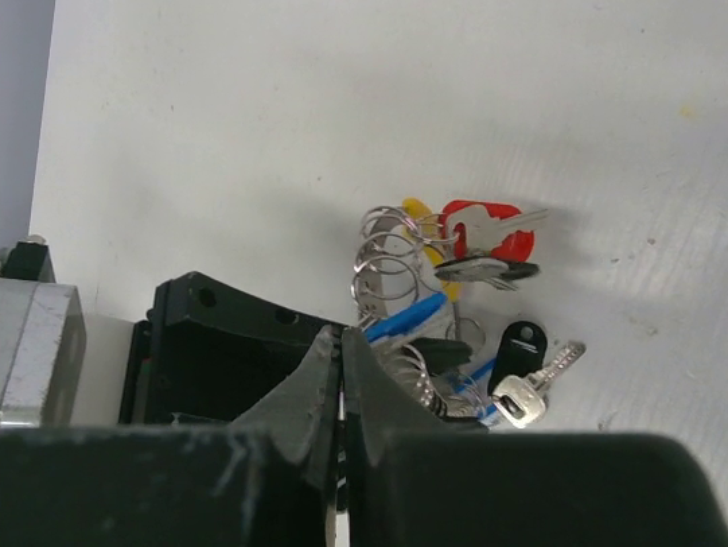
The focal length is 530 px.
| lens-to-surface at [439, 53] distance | 29.4 centimetres |
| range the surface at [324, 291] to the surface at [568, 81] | 18.9 centimetres |
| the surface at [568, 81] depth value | 25.2 centimetres |
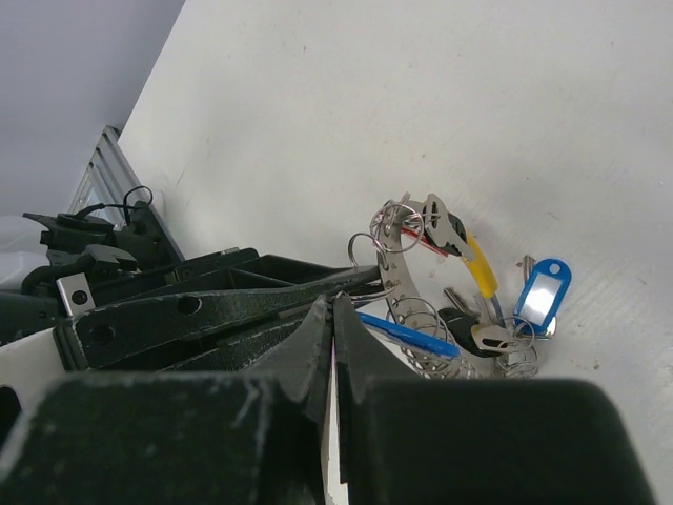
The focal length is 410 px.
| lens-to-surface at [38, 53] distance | 57.5 centimetres |
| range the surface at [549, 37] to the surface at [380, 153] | 14.1 centimetres |
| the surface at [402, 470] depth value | 3.0 centimetres |
